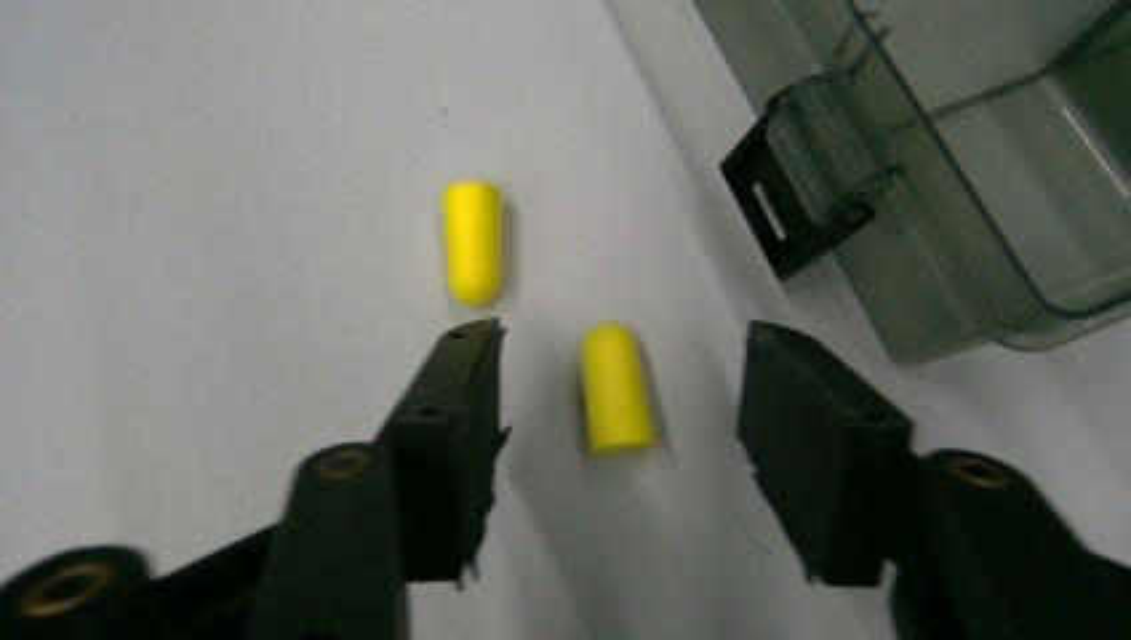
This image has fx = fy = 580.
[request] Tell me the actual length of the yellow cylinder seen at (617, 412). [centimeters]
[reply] 2.4 centimeters, roughly.
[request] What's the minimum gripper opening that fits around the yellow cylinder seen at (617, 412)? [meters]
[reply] Maybe 0.011 meters.
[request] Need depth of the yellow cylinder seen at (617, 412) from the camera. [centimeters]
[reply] That's 10.4 centimeters.
